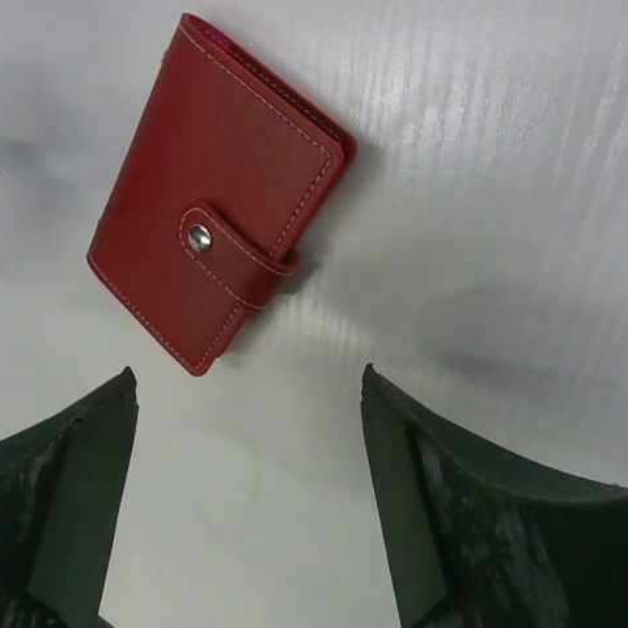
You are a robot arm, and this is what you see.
What length does the card holder have?
[1] 0.199 metres [2] 0.105 metres
2
What's the depth to the card holder?
[1] 0.092 metres [2] 0.161 metres [3] 0.282 metres
2
